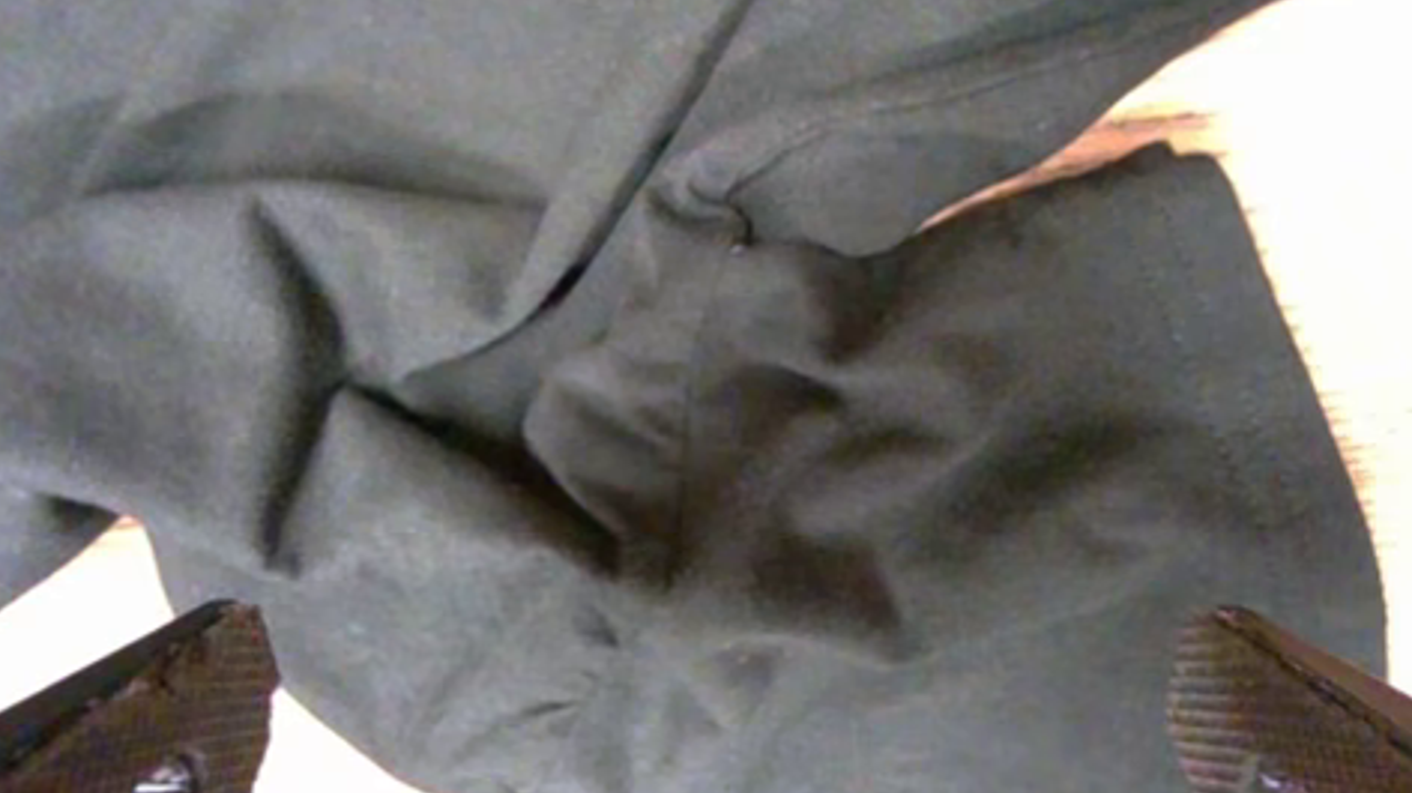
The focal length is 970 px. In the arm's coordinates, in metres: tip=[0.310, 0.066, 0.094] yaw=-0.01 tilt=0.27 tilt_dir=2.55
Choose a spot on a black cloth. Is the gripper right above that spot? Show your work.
Black cloth: pixel (387, 121)
Going straight down, the gripper lands at: (841, 336)
Error right in the image ≈ -0.097 m
Error up in the image ≈ 0.040 m
Image right, in the arm's axes = (cos(yaw), sin(yaw)) = (cos(-0.01), sin(-0.01)) = (1.000, -0.010)
Image up, in the arm's axes = (-sin(yaw), cos(yaw)) = (0.010, 1.000)
Move = error right * image right + error up * image up = -0.097 * (1.000, -0.010) + 0.040 * (0.010, 1.000) = (-0.097, 0.041) m
Target = tip + move = (0.310, 0.066) + (-0.097, 0.041) = (0.213, 0.107) m
Length of the move = sqrt((-0.097)^2 + 0.041^2) = 0.105 m
Lined up (within 0.02 m)? 0.105 >= 0.02, so no
